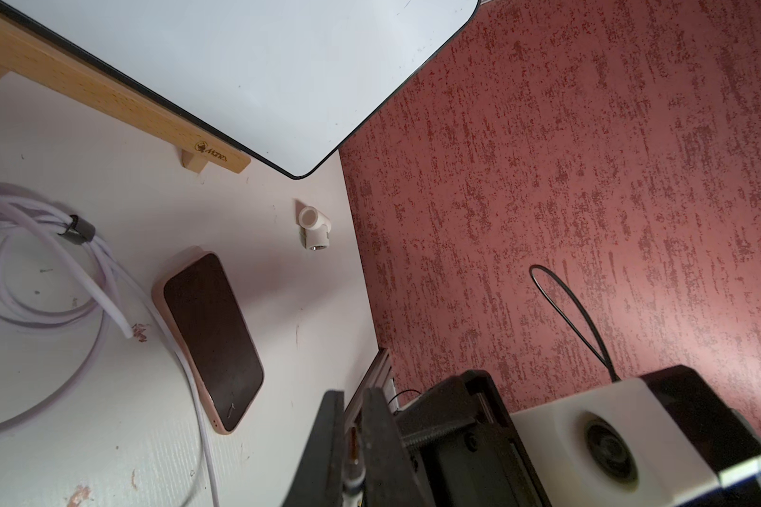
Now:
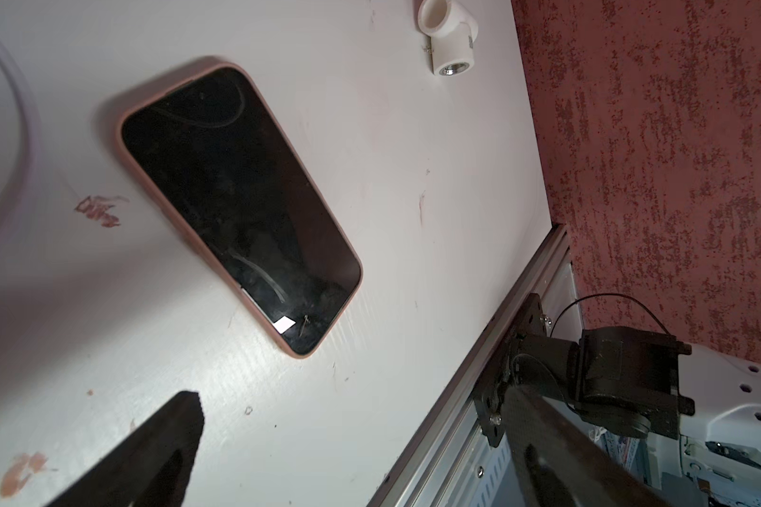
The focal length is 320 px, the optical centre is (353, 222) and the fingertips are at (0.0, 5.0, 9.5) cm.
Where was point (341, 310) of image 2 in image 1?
[251, 402]
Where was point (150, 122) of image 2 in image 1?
[175, 284]
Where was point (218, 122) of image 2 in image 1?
[203, 284]
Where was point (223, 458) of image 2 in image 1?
out of view
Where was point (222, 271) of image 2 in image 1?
[195, 371]
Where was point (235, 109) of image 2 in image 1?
[211, 276]
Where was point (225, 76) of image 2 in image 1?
[209, 258]
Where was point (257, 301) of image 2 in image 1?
[209, 392]
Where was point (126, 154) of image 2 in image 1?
[164, 302]
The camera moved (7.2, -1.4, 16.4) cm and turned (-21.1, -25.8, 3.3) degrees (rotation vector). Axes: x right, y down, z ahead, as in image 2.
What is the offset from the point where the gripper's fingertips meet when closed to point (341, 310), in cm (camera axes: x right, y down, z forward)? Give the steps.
In image 1: (251, 402)
Lens distortion: small
With the camera's turn undone = (251, 402) rotated by (21.1, 25.8, -3.3) degrees = (409, 265)
Shift in x = 409 − 341 = 68 px
Pixels from centre = 409 − 353 = 56 px
Depth = (focal length × move right − pixels from centre × move ahead) ÷ shift = (320 × 7.2 − 56 × 16.4) ÷ 68 = (2304 − 918.4) ÷ 68 = 1385.6 ÷ 68 = 20.4 cm
Right of the camera ≈ -0.8 cm
Down from the camera ≈ 5.2 cm
From the fingertips = (right, down, depth) − fingertips = (-0.8, 5.2, 20.4) − (0.0, 5.0, 9.5) = (-0.8, 0.2, 10.9) cm
Between the fingers? no
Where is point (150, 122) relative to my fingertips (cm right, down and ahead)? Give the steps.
In image 1: (175, 284)
Lens distortion: small
With the camera's turn undone = (175, 284) rotated by (21.1, 25.8, -3.3) degrees = (336, 168)
Shift in x = 336 − 150 = 186 px
Pixels from centre = 336 − 353 = -17 px
Depth = (focal length × move right − pixels from centre × move ahead) ÷ shift = (320 × 7.2 − (-17) × 16.4) ÷ 186 = (2304 − (-278.8)) ÷ 186 = 2582.8 ÷ 186 = 13.9 cm
Right of the camera ≈ -8.8 cm
Down from the camera ≈ -4.1 cm
From the fingertips = (right, down, depth) − fingertips = (-8.8, -4.1, 13.9) − (0.0, 5.0, 9.5) = (-8.8, -9.1, 4.4) cm
Between the fingers? no
